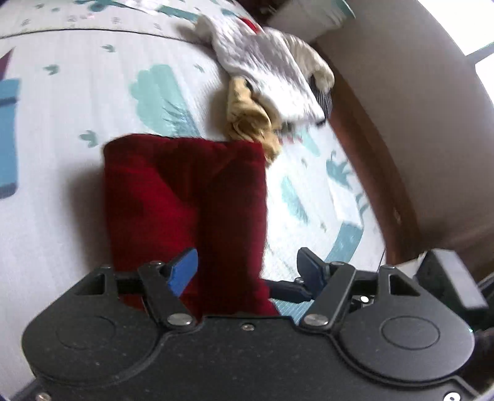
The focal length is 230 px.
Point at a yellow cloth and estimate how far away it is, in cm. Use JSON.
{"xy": [249, 123], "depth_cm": 37.0}
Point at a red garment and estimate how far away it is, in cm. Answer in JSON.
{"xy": [163, 174], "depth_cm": 20.1}
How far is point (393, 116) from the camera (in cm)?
118.4
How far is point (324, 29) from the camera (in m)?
1.00
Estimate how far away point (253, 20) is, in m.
0.85
